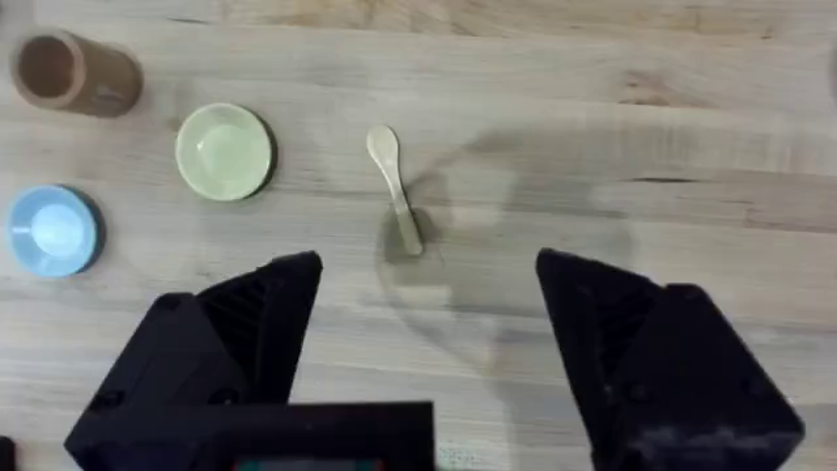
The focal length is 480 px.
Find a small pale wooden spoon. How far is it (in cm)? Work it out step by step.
Position in the image: (382, 141)
Opposite edges: (378, 125), (408, 252)
Size in the image = √((408 - 378)² + (252 - 125)²) = 130 px
Real size ≈ 10.8 cm
Distance = focal length × real size / size in the image = 480 × 10.8 / 130 = 39.9 cm
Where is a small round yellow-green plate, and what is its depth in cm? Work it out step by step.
Position in the image: (225, 151)
Opposite edges: (175, 152), (271, 152)
Size in the image = 271 - 175 = 96 px
Real size ≈ 7.9 cm
Distance = focal length × real size / size in the image = 480 × 7.9 / 96 = 39.5 cm
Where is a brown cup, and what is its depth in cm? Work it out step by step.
Position in the image: (80, 77)
Opposite edges: (71, 112), (81, 38)
Size in the image = √((81 - 71)² + (112 - 38)²) = 75 px
Real size ≈ 5.4 cm
Distance = focal length × real size / size in the image = 480 × 5.4 / 75 = 34.6 cm
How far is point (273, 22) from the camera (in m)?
0.39
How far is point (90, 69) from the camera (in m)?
0.35
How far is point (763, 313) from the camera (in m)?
0.39
